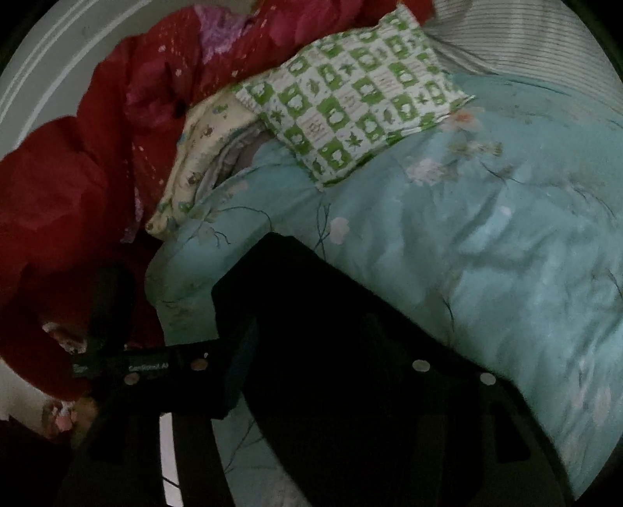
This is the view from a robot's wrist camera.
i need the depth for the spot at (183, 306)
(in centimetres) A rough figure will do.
31cm
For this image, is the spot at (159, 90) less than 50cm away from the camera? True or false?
true
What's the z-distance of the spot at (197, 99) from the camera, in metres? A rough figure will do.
0.30m
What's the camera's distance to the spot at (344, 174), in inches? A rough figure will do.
14in
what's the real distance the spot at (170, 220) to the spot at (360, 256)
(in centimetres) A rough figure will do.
36cm
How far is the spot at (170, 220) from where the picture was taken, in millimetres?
394mm
